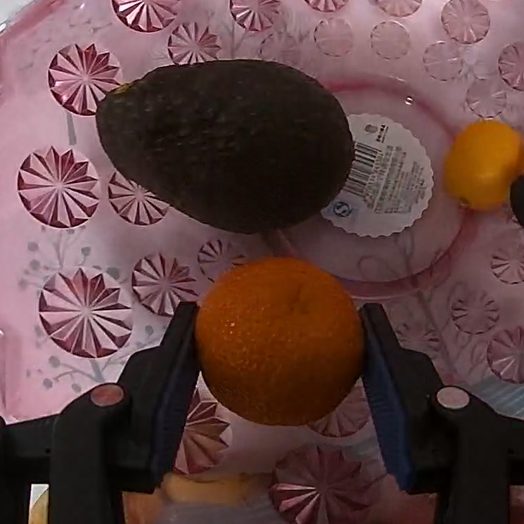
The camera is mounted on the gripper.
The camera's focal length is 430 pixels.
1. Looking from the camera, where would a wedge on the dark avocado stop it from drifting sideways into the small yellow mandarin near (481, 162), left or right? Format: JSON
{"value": "right"}
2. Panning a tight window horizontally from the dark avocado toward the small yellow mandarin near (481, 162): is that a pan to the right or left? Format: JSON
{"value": "right"}
